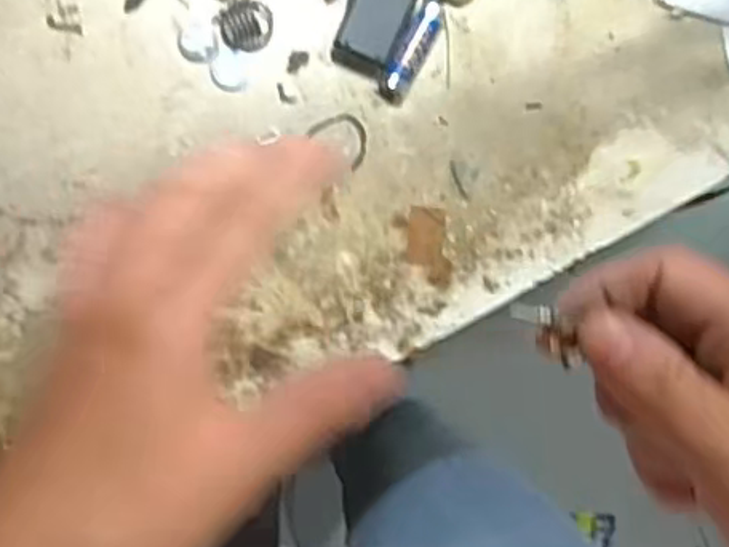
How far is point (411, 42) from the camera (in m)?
0.453
